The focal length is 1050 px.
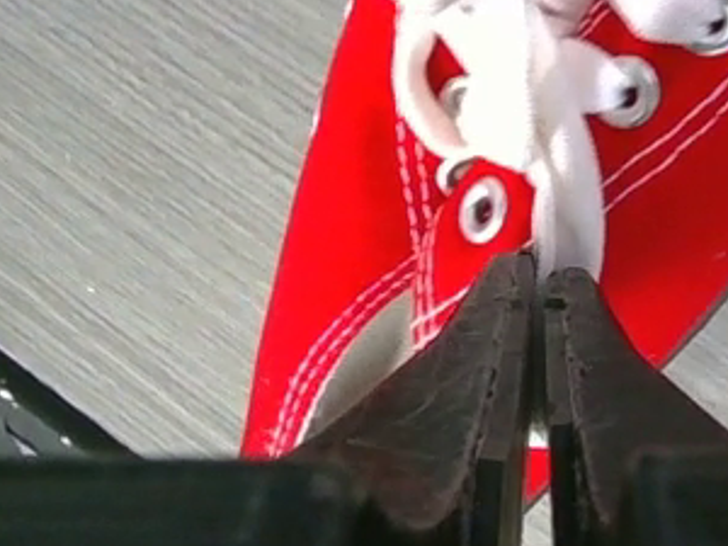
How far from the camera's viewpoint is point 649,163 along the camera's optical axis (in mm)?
140

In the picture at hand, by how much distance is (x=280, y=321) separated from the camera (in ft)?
0.635

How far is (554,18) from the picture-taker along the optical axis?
0.141 metres

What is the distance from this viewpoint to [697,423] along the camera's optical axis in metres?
0.081

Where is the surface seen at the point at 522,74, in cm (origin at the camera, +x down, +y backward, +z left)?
(-2.6, -13.8, -2.1)

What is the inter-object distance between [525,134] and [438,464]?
2.98 inches

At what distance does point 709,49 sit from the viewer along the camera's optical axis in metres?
0.130

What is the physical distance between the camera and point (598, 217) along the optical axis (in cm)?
14.2

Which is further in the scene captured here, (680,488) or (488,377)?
(488,377)

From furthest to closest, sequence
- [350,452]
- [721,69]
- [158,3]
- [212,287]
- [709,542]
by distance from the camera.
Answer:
[212,287], [158,3], [721,69], [350,452], [709,542]

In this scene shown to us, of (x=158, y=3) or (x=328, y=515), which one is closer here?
(x=328, y=515)

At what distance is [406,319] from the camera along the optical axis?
0.580 ft

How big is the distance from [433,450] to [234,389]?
0.211 m

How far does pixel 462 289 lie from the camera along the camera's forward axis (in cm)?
16.0

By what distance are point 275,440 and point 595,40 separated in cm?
9.6

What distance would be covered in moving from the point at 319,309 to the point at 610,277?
0.178ft

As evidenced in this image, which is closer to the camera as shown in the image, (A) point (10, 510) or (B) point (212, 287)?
(A) point (10, 510)

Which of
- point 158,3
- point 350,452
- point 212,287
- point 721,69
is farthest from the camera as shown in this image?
point 212,287

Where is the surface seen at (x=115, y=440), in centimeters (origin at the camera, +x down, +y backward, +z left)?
(4.7, -32.8, 7.0)

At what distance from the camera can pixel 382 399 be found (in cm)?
9.5

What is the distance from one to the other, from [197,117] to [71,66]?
0.121 ft

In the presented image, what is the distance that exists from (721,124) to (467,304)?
4.5 cm

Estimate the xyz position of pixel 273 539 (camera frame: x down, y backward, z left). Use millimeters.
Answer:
(8, -35, 3)
